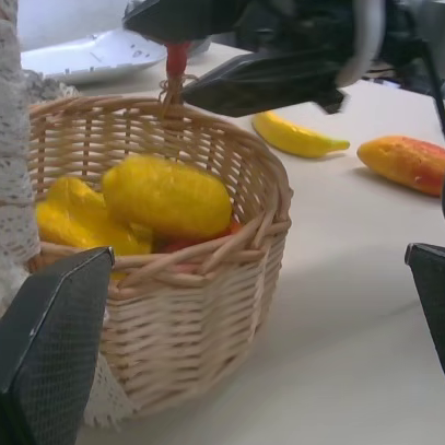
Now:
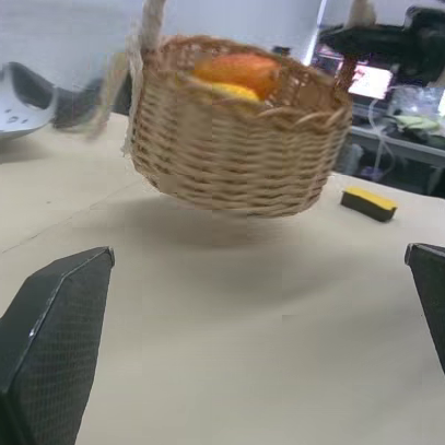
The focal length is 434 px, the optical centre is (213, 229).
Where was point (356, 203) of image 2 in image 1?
out of view
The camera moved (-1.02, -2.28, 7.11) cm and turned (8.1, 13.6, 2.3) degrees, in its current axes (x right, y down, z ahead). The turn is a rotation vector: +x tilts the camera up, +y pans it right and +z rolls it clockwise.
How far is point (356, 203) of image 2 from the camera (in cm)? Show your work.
Same point in image 1: out of view, so can't triangulate
Depth by eye: about 55.7 cm
